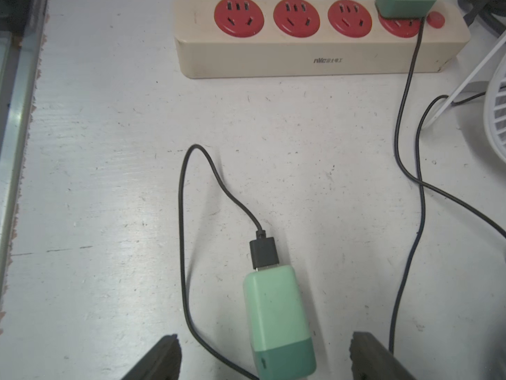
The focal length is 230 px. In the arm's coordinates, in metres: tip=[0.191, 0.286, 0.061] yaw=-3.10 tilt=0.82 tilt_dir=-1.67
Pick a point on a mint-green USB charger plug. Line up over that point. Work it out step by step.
Mint-green USB charger plug: at (276, 316)
Going straight down, the gripper lands at: (255, 337)
Gap right in the image ≈ 0.010 m
Gap up in the image ≈ 0.009 m
Image right, in the arm's axes = (cos(yaw), sin(yaw)) = (cos(-3.10), sin(-3.10)) = (-0.999, -0.042)
Image up, in the arm's axes = (-sin(yaw), cos(yaw)) = (0.042, -0.999)
Move = gap right × image right + gap up × image up = 0.010 × (-0.999, -0.042) + 0.009 × (0.042, -0.999) = (-0.010, -0.009) m
Target = tip + move = (0.191, 0.286) + (-0.010, -0.009) = (0.181, 0.277) m
Length of the move = √((-0.010)² + (-0.009)²) = 0.013 m
Lined up before the move (within 0.02 m)? 0.013 < 0.02, so yes
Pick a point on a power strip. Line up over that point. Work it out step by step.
Power strip: at (297, 59)
Going straight down, the gripper lands at: (255, 337)
Gap right in the image ≈ 0.037 m
Gap up in the image ≈ 0.183 m
Image right, in the arm's axes = (cos(yaw), sin(yaw)) = (cos(-3.10), sin(-3.10)) = (-0.999, -0.042)
Image up, in the arm's axes = (-sin(yaw), cos(yaw)) = (0.042, -0.999)
Move = gap right × image right + gap up × image up = 0.037 × (-0.999, -0.042) + 0.183 × (0.042, -0.999) = (-0.029, -0.184) m
Target = tip + move = (0.191, 0.286) + (-0.029, -0.184) = (0.162, 0.102) m
Length of the move = √((-0.029)² + (-0.184)²) = 0.186 m
Lined up before the move (within 0.02 m)? 0.186 ≥ 0.02, so no
